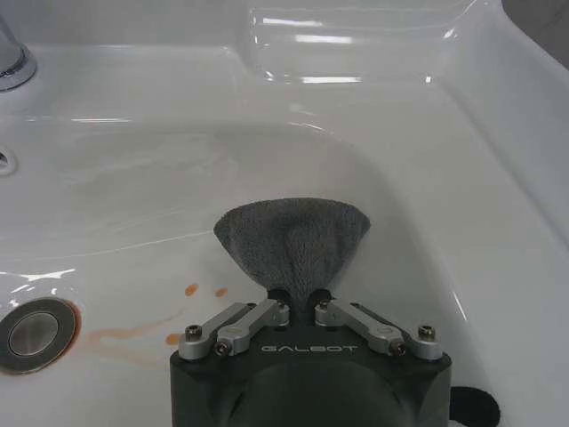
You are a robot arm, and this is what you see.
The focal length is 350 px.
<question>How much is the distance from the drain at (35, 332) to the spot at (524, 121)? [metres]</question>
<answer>Best guess: 0.399 meters.</answer>
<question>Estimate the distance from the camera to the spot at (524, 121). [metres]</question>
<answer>Around 0.240 meters.</answer>
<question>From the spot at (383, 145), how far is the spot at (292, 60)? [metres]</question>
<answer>About 0.104 meters apart.</answer>
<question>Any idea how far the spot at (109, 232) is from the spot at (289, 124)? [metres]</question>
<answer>About 0.175 meters.</answer>
